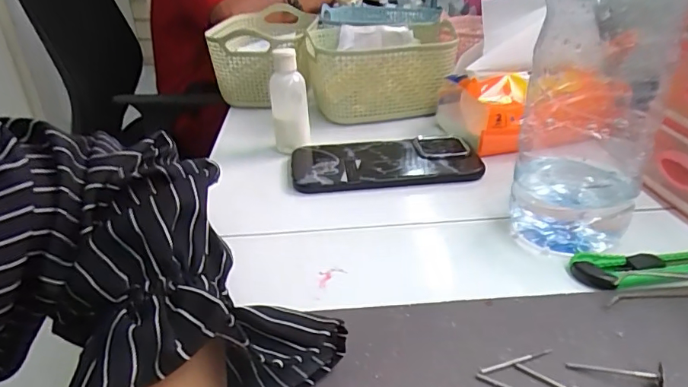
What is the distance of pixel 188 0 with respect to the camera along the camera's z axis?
1.045m

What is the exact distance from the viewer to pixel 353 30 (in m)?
0.616

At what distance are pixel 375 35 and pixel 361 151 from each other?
0.723 ft

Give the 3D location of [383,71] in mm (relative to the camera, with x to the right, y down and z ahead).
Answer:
(44, -128, 529)

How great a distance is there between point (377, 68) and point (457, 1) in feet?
2.367

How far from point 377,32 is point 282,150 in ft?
0.743

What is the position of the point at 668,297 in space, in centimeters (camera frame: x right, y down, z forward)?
(19.9, 6.4, 28.6)

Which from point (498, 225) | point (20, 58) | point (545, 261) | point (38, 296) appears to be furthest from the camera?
point (20, 58)

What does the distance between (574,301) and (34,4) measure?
1.421m

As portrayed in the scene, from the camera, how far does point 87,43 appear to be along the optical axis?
4.483ft

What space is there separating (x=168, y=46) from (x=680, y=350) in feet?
3.788

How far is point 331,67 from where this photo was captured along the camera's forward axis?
1.732 feet

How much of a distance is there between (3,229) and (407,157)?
1.028 ft

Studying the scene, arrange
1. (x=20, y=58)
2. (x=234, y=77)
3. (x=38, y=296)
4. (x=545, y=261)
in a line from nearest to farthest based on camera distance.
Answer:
(x=38, y=296)
(x=545, y=261)
(x=234, y=77)
(x=20, y=58)

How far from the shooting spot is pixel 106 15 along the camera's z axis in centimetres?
135.5

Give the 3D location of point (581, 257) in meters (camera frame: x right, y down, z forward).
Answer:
(0.159, 0.042, 0.317)

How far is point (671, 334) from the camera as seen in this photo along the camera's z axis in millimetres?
262

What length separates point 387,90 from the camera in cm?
54.5

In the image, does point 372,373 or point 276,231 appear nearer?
point 372,373

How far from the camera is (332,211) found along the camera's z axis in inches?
15.81

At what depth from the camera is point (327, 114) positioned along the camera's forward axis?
0.575 m

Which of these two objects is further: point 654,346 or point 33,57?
point 33,57

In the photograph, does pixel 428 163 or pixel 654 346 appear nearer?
pixel 654 346
